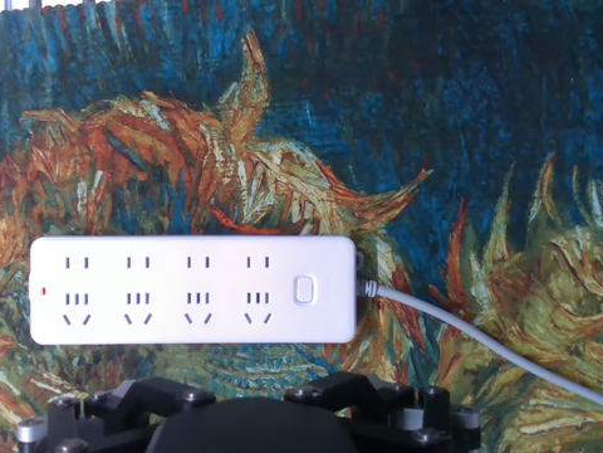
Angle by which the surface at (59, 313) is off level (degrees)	2
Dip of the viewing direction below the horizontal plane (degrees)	85
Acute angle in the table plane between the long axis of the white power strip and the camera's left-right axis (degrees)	0
